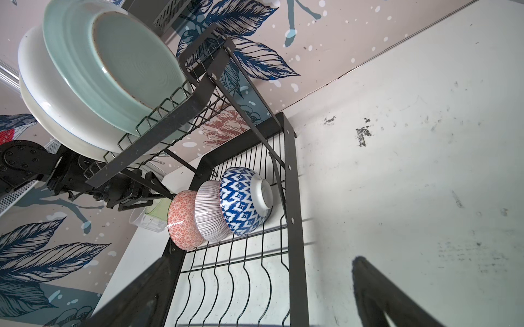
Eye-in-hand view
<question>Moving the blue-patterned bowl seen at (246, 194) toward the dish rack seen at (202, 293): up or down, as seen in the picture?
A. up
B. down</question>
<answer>B</answer>
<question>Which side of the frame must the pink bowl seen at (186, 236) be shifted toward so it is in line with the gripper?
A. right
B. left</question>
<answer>A</answer>
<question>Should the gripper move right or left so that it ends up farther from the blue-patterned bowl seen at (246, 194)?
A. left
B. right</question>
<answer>B</answer>
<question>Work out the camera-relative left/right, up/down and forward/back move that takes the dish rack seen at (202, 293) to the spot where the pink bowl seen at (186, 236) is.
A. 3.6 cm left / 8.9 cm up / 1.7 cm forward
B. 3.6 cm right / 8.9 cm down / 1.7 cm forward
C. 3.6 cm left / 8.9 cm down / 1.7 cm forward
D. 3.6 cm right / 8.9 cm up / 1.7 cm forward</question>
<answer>A</answer>
